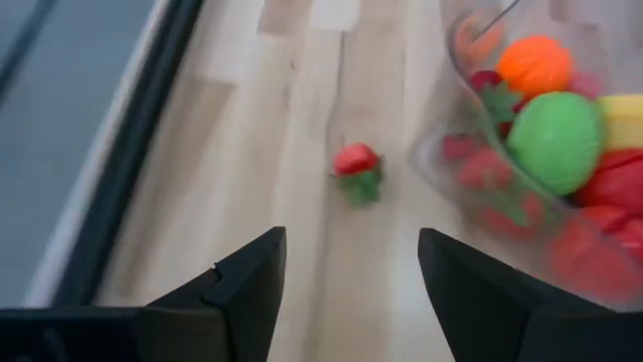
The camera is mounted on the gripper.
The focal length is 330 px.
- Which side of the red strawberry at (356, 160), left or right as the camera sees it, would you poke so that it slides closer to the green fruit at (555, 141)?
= left
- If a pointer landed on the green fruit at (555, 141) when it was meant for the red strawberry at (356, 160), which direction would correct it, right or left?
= left
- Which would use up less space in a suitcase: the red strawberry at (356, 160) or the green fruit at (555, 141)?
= the red strawberry
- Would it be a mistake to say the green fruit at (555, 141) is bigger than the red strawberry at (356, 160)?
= no
